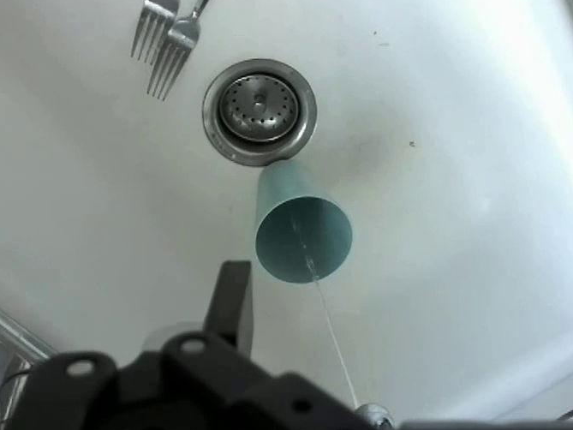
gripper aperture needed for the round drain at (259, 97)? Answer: 114 millimeters
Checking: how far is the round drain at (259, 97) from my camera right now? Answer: 629 millimeters
